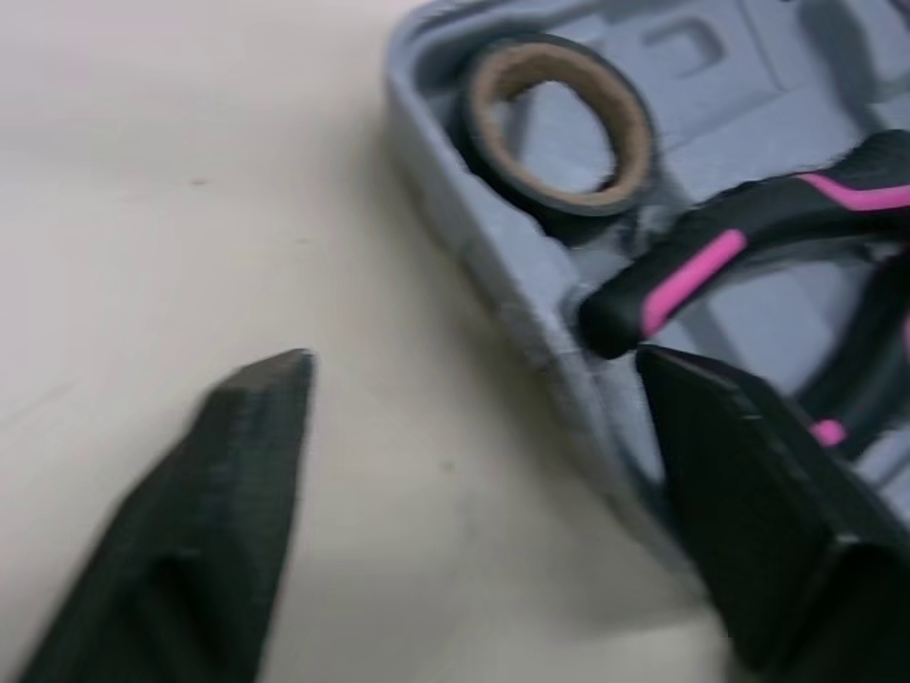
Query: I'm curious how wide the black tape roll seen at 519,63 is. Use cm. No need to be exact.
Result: ~4 cm
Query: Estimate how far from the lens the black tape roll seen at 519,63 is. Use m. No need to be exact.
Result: ~0.11 m
